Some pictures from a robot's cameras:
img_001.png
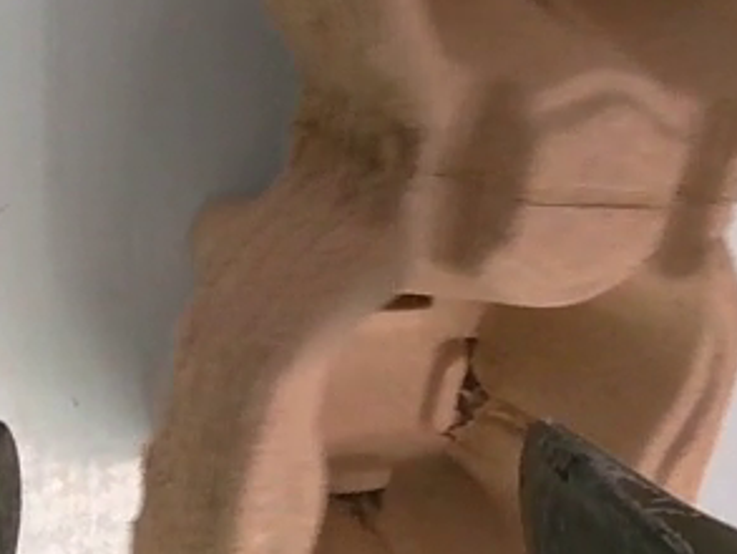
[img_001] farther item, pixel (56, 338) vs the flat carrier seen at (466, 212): Pixel (56, 338).
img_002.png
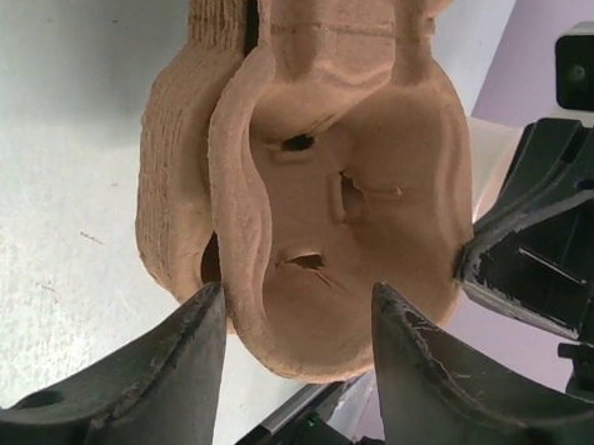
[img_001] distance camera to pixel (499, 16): 168 mm.
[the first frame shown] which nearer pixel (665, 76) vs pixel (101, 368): Pixel (665, 76).
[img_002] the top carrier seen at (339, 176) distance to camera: 207 mm.
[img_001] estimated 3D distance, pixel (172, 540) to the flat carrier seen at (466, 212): 67 mm.
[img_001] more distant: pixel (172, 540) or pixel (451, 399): Pixel (451, 399).
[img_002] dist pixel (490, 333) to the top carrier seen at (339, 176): 700 mm.
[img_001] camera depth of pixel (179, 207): 208 mm.
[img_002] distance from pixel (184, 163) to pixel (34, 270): 123 mm.
